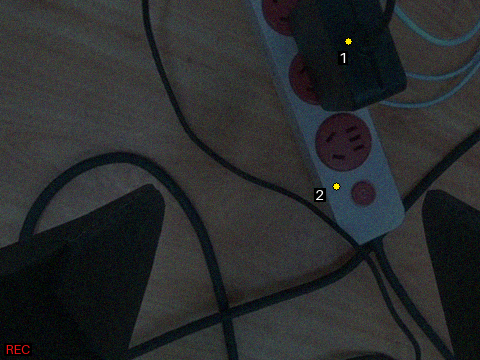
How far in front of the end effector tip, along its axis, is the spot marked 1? ~8.9 centimetres
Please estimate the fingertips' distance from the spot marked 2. ~13.5 centimetres
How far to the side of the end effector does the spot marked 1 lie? right by 2.4 centimetres
